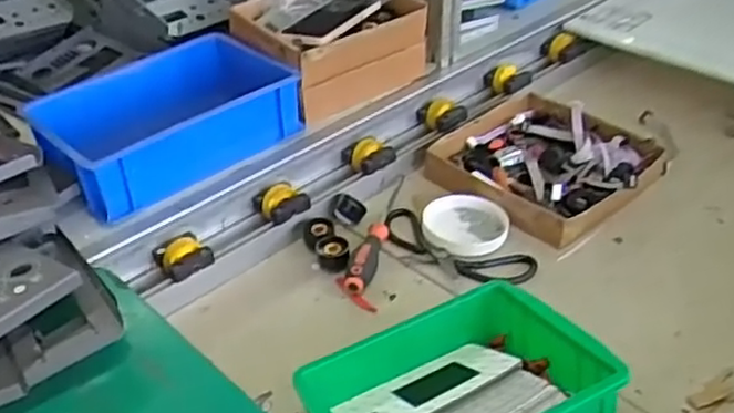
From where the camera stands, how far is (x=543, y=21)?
1250 mm

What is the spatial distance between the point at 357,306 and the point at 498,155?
1.007 feet

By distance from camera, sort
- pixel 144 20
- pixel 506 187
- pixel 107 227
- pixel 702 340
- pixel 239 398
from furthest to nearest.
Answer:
pixel 144 20 → pixel 506 187 → pixel 107 227 → pixel 702 340 → pixel 239 398

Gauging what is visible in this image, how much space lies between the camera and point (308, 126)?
39.48 inches

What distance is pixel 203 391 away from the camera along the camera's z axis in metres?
0.655

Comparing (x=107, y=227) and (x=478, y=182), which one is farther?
(x=478, y=182)

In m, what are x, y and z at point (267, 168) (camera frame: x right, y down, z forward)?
(-0.122, -0.046, 0.951)

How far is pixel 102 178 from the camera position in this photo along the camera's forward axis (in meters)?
0.831

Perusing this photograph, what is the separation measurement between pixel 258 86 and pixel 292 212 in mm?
168

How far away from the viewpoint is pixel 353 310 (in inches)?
33.61

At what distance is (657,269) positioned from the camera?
35.15 inches

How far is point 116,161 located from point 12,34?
43.1cm

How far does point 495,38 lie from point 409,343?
63.1 cm

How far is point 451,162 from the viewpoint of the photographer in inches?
40.03

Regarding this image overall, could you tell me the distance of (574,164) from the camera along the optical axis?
1.000m

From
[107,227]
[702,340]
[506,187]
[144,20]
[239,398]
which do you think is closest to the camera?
[239,398]

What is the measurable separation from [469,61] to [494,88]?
0.054 m

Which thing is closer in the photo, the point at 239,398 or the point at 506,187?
the point at 239,398

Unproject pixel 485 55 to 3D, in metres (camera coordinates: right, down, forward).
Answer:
(0.176, -0.225, 1.189)

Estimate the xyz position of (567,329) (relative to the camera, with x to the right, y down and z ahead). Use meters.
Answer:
(0.179, 0.110, 0.708)

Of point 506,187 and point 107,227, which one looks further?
point 506,187

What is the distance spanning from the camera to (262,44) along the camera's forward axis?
1.005 metres

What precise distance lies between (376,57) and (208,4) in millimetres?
300
